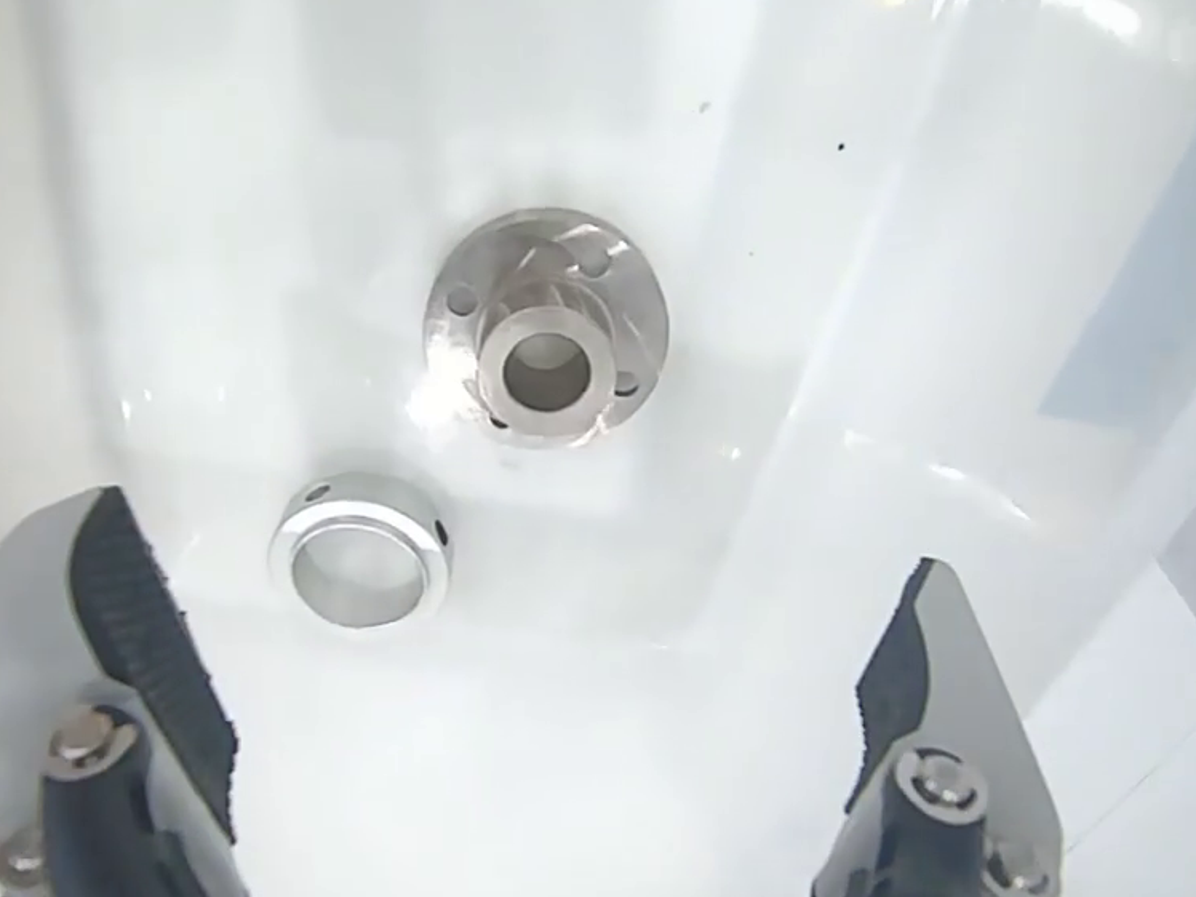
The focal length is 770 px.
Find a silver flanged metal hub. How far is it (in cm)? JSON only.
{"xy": [549, 310], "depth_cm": 15.4}
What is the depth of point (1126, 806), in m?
1.54
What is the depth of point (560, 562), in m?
0.23
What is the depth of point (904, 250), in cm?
16.8
